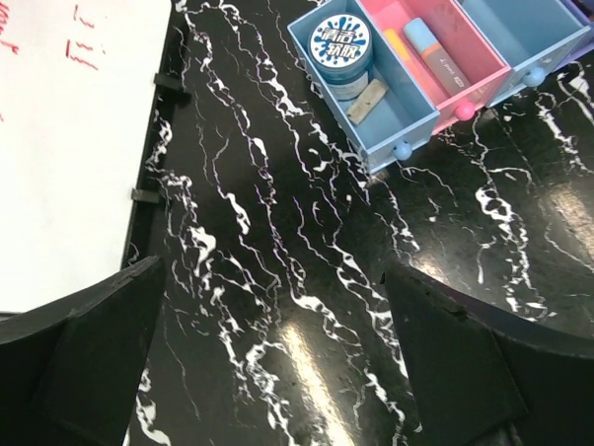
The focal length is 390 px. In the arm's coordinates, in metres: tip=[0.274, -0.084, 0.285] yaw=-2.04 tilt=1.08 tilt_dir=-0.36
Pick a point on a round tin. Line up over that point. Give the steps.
Round tin: pixel (344, 46)
Spot straight below the gripper: (325, 282)
Gap right in the picture ≈ 0.027 m
Gap up in the picture ≈ 0.227 m
Picture right, in the arm's axes = (cos(yaw), sin(yaw)) = (cos(-2.04), sin(-2.04)) = (-0.452, -0.892)
Picture up, in the arm's axes = (-sin(yaw), cos(yaw)) = (0.892, -0.452)
Move = gap right × picture right + gap up × picture up = 0.027 × (-0.452, -0.892) + 0.227 × (0.892, -0.452) = (0.190, -0.127) m
Target = tip + move = (0.274, -0.084) + (0.190, -0.127) = (0.464, -0.211) m
Distance to move = √(0.190² + (-0.127)²) = 0.229 m
Lined up to begin with (within 0.02 m)? 0.229 ≥ 0.02, so no
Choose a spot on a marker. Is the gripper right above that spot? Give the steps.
Marker: pixel (437, 60)
Spot straight below the gripper: (325, 282)
Gap right in the picture ≈ 0.126 m
Gap up in the picture ≈ 0.236 m
Picture right, in the arm's axes = (cos(yaw), sin(yaw)) = (cos(-2.04), sin(-2.04)) = (-0.452, -0.892)
Picture up, in the arm's axes = (-sin(yaw), cos(yaw)) = (0.892, -0.452)
Move = gap right × picture right + gap up × picture up = 0.126 × (-0.452, -0.892) + 0.236 × (0.892, -0.452) = (0.154, -0.219) m
Target = tip + move = (0.274, -0.084) + (0.154, -0.219) = (0.428, -0.303) m
Distance to move = √(0.154² + (-0.219)²) = 0.268 m
Lined up (within 0.02 m)? 0.268 ≥ 0.02, so no
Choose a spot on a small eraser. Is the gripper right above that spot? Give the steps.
Small eraser: pixel (368, 100)
Spot straight below the gripper: (325, 282)
Gap right in the picture ≈ 0.051 m
Gap up in the picture ≈ 0.198 m
Picture right, in the arm's axes = (cos(yaw), sin(yaw)) = (cos(-2.04), sin(-2.04)) = (-0.452, -0.892)
Picture up, in the arm's axes = (-sin(yaw), cos(yaw)) = (0.892, -0.452)
Move = gap right × picture right + gap up × picture up = 0.051 × (-0.452, -0.892) + 0.198 × (0.892, -0.452) = (0.154, -0.135) m
Target = tip + move = (0.274, -0.084) + (0.154, -0.135) = (0.428, -0.219) m
Distance to move = √(0.154² + (-0.135)²) = 0.205 m
Lined up (within 0.02 m)? 0.205 ≥ 0.02, so no
